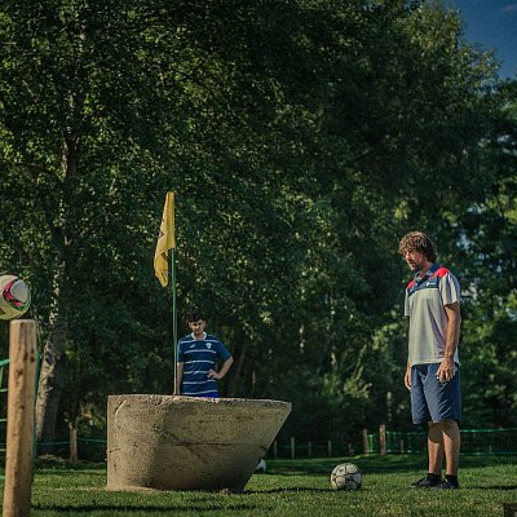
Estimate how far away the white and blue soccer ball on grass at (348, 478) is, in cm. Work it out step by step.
Edges: (329, 476), (362, 476)
Real size ~ 30.9 cm
Apparent size = 362 - 329 = 33 px
Focal length ~ 980 px
Depth = focal length * real size / apparent size = 980 * 30.9 / 33 = 917.6 cm
